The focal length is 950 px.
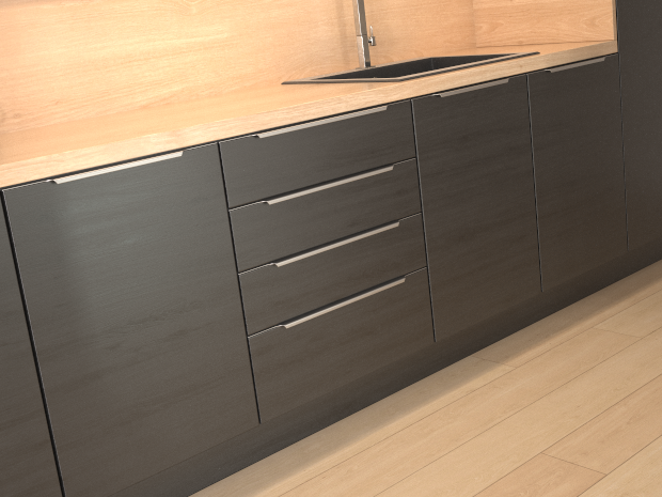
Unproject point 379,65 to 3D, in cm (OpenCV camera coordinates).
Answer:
(16, -60, 309)

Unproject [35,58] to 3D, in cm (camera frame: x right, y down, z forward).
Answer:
(-75, -49, 243)

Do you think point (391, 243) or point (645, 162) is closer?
point (391, 243)

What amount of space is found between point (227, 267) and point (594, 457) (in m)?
0.95

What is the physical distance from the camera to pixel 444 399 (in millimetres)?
2574

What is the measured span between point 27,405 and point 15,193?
0.42m

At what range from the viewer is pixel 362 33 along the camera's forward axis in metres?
3.02

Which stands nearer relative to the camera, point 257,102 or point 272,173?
point 272,173

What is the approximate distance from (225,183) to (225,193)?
0.08ft

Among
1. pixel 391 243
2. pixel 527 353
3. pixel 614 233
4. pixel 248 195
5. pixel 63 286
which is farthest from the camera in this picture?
pixel 614 233

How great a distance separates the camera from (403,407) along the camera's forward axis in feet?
8.38

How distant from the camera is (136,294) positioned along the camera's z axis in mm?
2022

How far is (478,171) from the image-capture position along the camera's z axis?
271 centimetres

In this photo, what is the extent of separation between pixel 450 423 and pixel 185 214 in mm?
885

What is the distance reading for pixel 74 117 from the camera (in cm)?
252

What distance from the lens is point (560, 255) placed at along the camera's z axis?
9.90ft

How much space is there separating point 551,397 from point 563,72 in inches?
41.0

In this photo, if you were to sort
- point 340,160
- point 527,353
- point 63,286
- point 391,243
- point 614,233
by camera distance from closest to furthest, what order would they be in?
point 63,286
point 340,160
point 391,243
point 527,353
point 614,233

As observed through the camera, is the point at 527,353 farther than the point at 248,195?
Yes

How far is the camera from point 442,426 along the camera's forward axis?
95.0 inches

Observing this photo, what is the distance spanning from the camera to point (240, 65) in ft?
9.33

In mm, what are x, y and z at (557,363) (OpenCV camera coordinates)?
(652, 331, 2708)

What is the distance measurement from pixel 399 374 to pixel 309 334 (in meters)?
0.42
